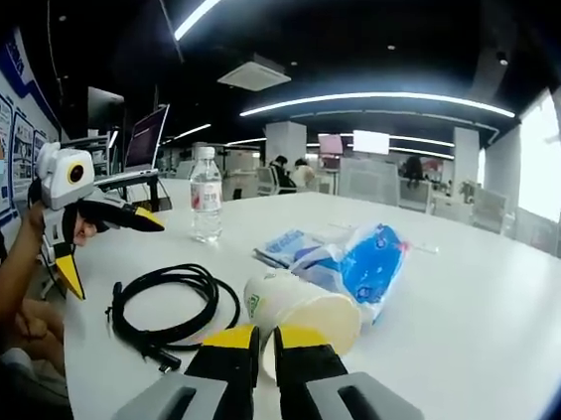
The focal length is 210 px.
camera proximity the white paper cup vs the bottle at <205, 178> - the white paper cup
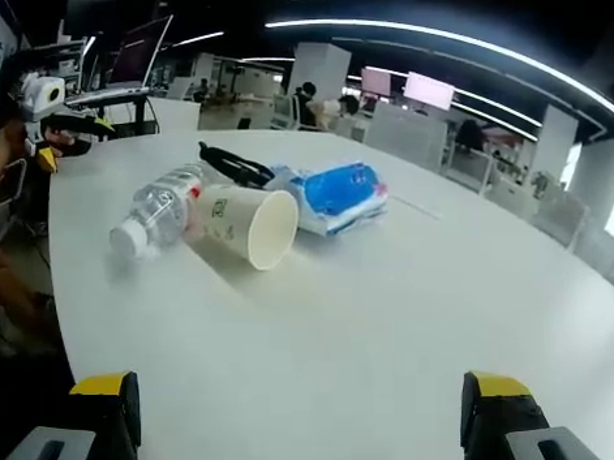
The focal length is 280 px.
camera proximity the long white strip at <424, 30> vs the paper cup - the paper cup
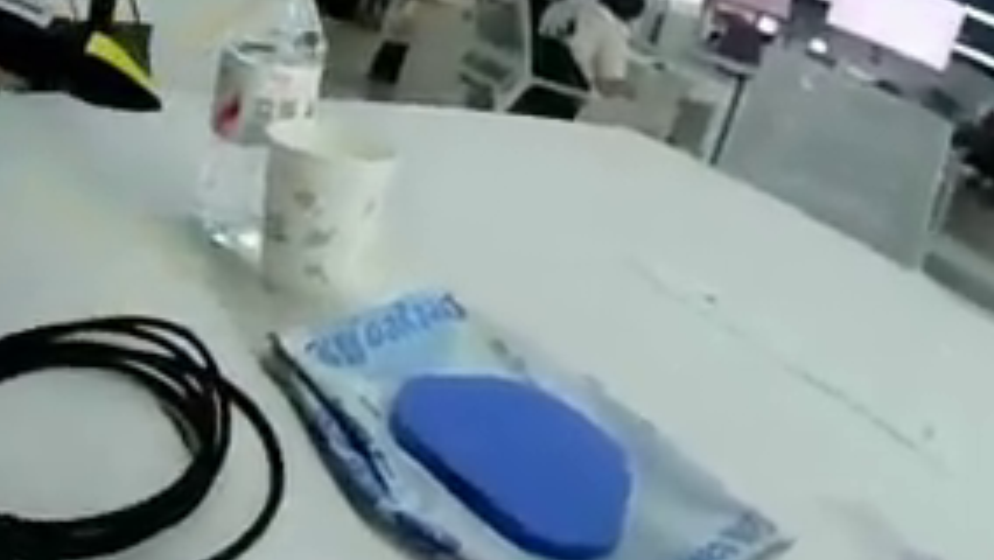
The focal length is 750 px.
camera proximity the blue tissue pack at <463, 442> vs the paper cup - the blue tissue pack
